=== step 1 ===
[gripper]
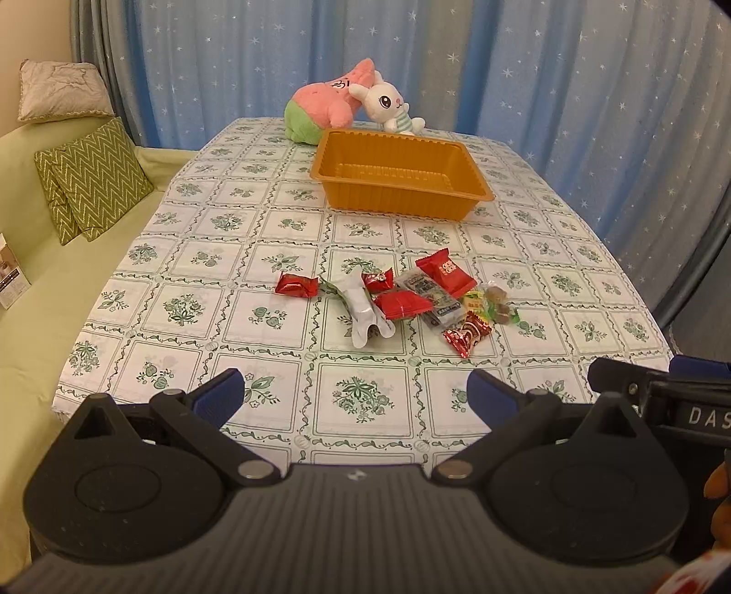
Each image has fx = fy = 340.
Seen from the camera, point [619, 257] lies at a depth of 107.6 centimeters.
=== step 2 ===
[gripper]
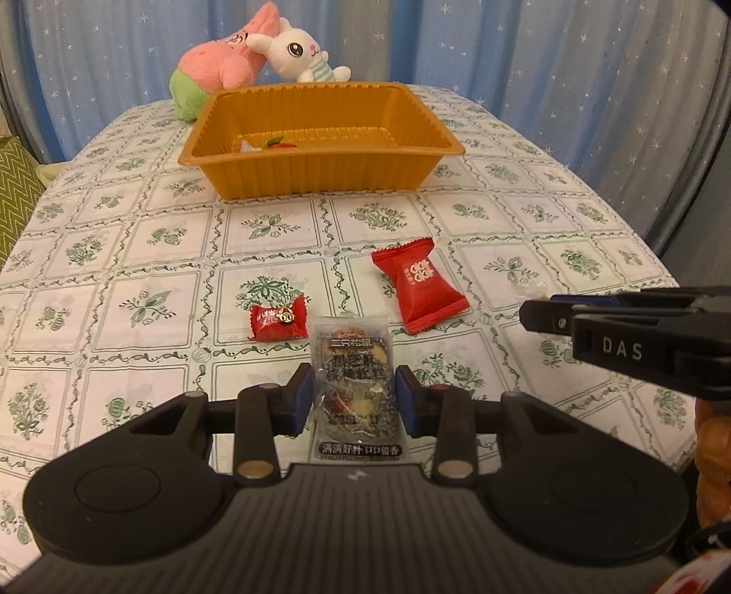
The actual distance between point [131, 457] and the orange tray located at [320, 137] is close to 43.4 centimeters.
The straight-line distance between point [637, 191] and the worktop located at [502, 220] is 103.1 centimeters.
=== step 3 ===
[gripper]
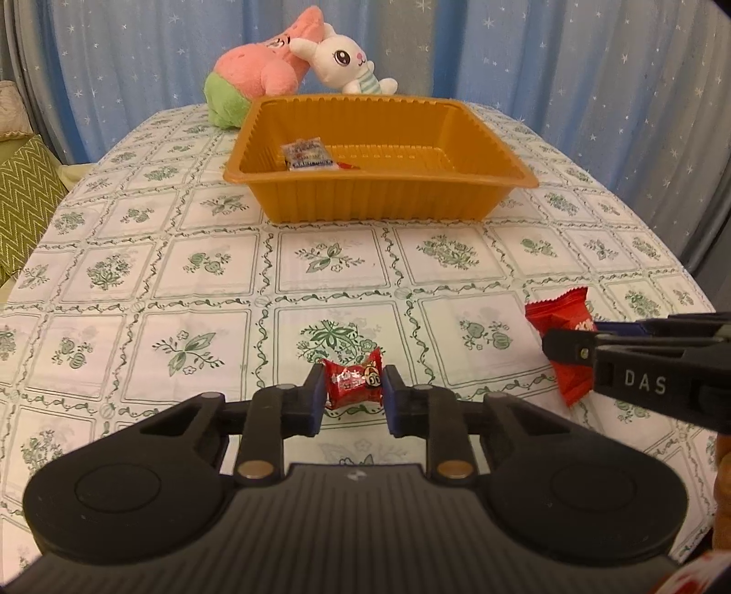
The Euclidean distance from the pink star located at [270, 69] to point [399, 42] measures 37.8 centimeters.
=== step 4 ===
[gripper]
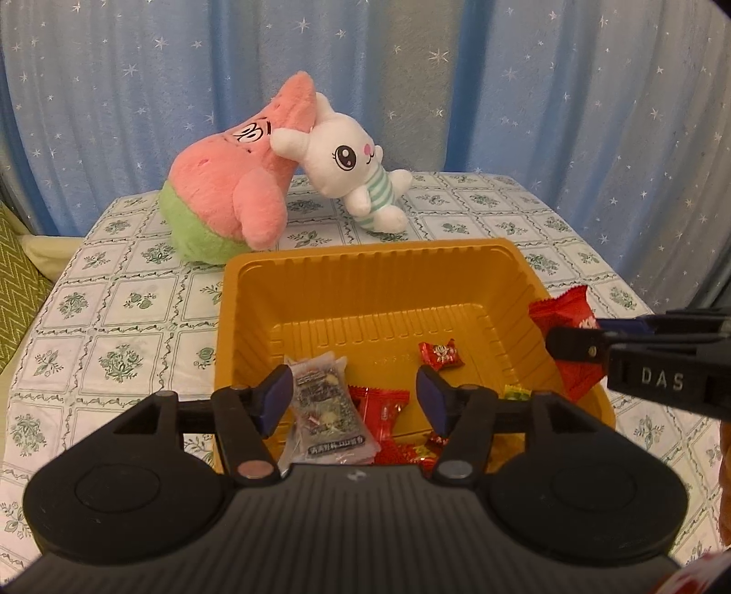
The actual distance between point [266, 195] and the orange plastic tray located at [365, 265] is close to 11.5 centimeters.
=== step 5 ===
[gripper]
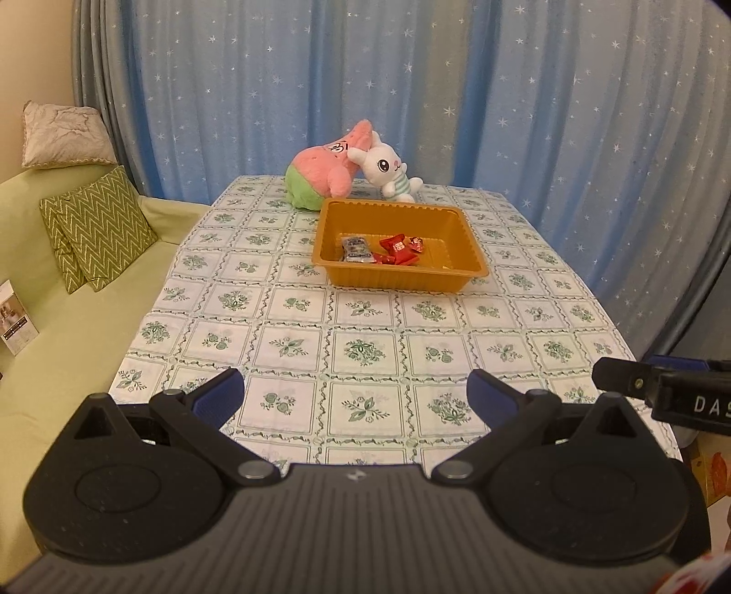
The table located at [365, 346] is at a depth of 44.7 centimeters.
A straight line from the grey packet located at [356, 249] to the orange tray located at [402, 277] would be 8.9 centimeters long.
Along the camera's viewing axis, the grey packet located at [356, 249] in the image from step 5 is 54.3 centimeters out.
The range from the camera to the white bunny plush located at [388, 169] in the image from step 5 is 71.5 centimeters.
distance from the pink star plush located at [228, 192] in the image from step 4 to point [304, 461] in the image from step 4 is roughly 24.9 centimeters
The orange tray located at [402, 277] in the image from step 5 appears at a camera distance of 51.4 centimeters.
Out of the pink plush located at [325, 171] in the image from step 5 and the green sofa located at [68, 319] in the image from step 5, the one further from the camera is the green sofa.
